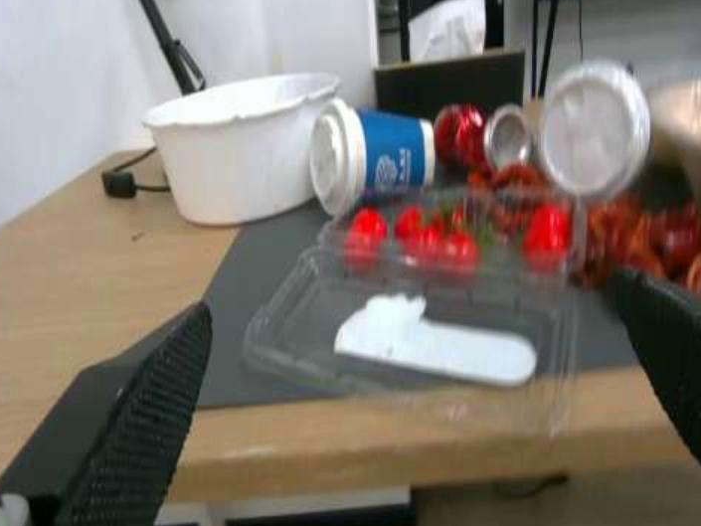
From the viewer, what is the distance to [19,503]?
6.5 centimetres

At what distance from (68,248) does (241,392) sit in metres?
0.346

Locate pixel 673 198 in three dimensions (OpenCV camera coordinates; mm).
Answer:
(283, -42, 411)

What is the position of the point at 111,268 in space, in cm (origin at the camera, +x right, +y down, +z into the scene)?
(-22.5, 0.5, 47.1)

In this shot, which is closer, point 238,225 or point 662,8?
point 238,225

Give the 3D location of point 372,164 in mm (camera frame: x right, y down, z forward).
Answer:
(23, -70, 465)

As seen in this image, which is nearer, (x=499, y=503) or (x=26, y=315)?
(x=26, y=315)

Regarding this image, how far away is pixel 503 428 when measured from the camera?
0.785 ft

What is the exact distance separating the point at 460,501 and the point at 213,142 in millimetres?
943

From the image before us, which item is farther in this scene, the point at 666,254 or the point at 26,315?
the point at 26,315

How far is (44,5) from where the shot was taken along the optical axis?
817 mm

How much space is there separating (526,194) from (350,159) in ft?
0.513

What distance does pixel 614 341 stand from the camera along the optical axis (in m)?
0.279

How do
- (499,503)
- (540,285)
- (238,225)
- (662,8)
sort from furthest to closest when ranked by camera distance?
1. (662,8)
2. (499,503)
3. (238,225)
4. (540,285)

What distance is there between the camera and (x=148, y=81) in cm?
84.8

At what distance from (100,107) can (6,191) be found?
0.234 m

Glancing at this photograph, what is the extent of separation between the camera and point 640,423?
0.757 feet

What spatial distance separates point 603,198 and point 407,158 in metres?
0.185

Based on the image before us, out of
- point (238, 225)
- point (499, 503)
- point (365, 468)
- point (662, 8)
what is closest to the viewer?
point (365, 468)

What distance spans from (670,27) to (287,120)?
119.89 inches

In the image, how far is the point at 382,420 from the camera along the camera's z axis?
0.259 m

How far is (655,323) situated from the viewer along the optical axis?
0.101m

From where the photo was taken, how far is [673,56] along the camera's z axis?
2737mm
